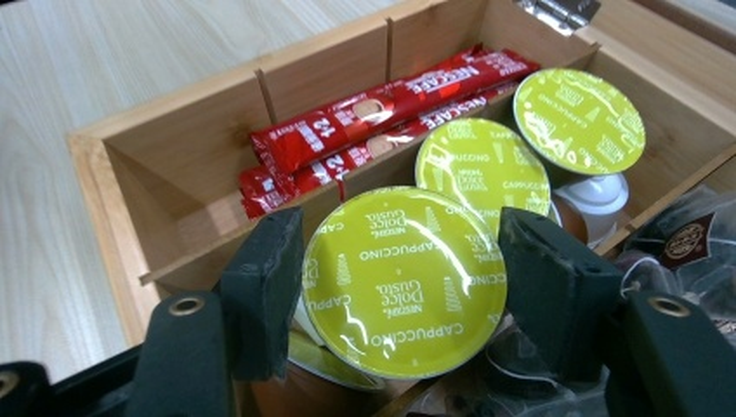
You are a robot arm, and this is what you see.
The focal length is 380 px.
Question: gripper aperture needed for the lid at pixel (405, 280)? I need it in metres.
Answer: roughly 0.045 m

